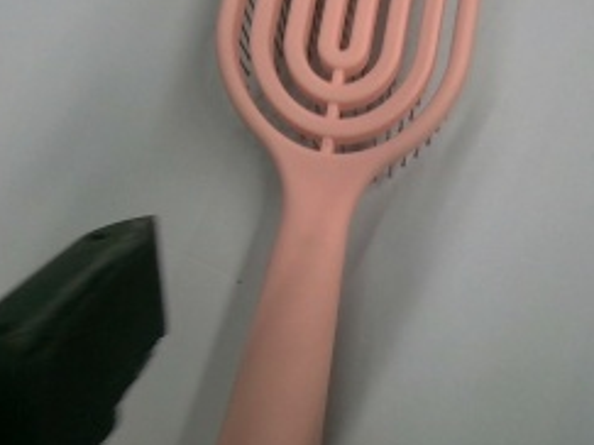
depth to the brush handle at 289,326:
13.9cm
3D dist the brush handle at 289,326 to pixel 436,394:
6.1cm
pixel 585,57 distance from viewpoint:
17.9cm
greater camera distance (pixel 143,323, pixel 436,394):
pixel 436,394
